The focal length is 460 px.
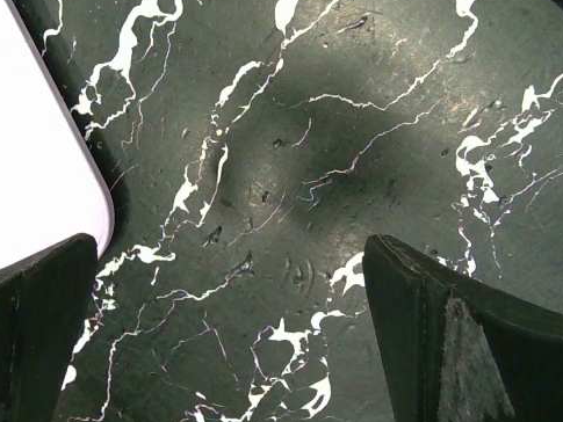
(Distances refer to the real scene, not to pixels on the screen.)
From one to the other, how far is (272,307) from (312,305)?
2.1cm

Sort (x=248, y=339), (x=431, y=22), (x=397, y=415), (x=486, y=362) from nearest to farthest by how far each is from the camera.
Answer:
(x=486, y=362) < (x=397, y=415) < (x=431, y=22) < (x=248, y=339)

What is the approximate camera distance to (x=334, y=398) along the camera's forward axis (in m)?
0.24

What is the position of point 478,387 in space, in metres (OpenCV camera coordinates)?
(0.034, 0.030, 0.081)

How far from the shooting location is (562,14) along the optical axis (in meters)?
0.18

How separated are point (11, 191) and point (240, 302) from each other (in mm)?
133

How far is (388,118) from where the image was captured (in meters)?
0.20

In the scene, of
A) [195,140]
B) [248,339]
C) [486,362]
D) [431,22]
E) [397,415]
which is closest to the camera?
[486,362]

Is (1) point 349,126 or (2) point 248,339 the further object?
(2) point 248,339

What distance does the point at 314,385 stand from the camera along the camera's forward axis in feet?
0.80

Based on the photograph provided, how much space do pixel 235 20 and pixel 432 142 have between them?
0.10 meters

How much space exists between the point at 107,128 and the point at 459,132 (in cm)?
16.1

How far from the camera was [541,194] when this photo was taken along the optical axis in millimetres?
200

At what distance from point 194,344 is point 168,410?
49mm

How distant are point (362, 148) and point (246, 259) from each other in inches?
3.05

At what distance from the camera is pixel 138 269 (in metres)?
0.24

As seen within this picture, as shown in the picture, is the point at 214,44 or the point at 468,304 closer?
the point at 468,304

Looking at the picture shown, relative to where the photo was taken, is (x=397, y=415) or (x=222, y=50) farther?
(x=222, y=50)

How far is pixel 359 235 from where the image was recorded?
0.22 meters

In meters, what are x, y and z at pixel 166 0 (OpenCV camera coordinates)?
(-0.051, -0.093, 0.195)

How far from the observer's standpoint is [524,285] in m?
0.21

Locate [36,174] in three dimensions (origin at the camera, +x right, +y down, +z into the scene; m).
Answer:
(-0.125, -0.019, 0.225)

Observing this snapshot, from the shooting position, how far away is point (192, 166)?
0.22 meters
